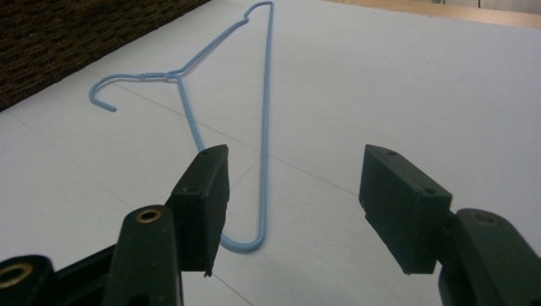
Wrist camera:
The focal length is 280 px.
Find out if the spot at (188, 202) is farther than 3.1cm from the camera yes
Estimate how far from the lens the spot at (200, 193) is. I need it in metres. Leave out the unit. 0.072
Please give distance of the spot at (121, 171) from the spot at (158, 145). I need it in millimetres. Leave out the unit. 35
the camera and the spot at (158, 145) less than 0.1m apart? no
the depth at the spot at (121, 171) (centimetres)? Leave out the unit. 22.3
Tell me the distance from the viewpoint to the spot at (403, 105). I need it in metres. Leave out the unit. 0.242
